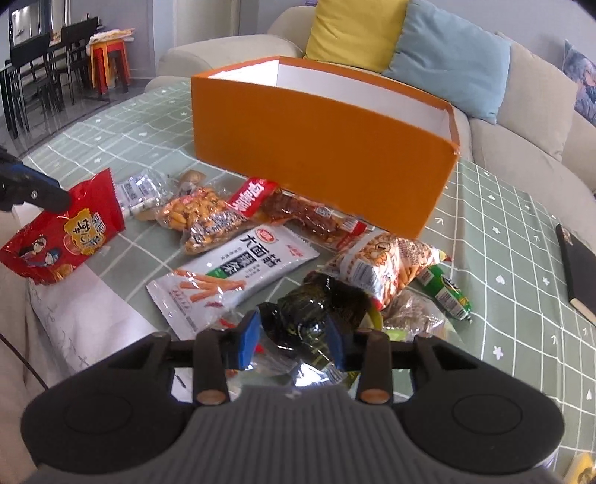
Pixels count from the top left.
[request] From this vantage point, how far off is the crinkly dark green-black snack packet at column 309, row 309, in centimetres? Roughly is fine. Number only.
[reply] 16
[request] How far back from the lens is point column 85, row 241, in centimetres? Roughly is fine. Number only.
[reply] 20
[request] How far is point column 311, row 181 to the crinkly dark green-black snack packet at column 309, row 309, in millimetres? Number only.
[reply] 162
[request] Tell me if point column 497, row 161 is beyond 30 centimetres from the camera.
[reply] Yes
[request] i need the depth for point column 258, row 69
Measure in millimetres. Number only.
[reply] 362
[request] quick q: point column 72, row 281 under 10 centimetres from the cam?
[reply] No
